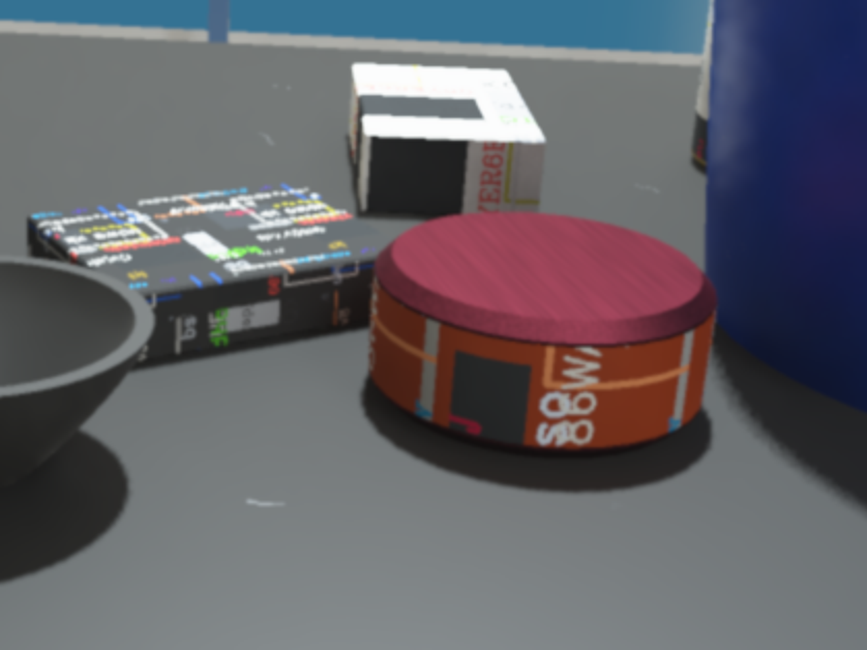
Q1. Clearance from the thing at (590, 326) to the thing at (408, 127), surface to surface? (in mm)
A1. 95

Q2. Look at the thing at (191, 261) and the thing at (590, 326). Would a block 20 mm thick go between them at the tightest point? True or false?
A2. False

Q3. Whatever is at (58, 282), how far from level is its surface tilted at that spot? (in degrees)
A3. 65

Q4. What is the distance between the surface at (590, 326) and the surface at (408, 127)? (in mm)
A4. 187

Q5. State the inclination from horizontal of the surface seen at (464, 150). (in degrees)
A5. 89

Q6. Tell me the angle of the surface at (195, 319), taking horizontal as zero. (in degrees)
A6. 90

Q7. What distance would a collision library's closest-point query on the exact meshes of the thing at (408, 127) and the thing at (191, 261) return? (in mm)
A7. 37

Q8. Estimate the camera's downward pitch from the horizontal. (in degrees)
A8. 22

